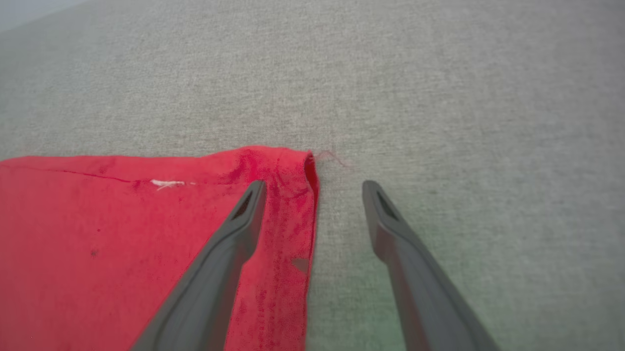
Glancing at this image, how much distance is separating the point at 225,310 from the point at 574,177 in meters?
0.157

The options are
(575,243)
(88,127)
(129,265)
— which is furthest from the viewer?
(88,127)

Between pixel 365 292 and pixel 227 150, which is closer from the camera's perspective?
pixel 365 292

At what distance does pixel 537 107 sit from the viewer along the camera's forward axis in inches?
4.82

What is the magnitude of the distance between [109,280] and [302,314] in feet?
0.333

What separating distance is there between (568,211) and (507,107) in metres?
0.058

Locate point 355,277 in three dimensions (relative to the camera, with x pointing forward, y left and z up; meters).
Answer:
(0.107, -0.019, -0.045)

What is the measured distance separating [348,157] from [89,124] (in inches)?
7.26

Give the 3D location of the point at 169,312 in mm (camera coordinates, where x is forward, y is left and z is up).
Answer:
(57, 34, -33)

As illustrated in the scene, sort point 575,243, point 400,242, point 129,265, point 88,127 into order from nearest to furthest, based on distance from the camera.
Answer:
point 400,242 < point 575,243 < point 129,265 < point 88,127

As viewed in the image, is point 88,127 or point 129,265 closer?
point 129,265

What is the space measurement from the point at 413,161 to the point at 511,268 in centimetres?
6.1

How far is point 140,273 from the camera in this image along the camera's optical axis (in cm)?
12.0

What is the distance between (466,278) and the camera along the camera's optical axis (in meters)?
0.101

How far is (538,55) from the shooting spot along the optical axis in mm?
134

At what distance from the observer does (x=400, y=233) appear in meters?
0.078

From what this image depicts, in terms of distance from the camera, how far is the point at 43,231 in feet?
0.442

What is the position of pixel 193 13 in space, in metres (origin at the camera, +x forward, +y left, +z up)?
(0.203, 0.102, 0.140)

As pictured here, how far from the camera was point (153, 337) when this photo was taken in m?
0.052

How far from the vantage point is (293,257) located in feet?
0.368

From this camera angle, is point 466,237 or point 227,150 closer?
point 466,237

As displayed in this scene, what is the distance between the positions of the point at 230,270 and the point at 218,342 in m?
0.018

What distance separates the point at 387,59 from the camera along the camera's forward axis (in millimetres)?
147
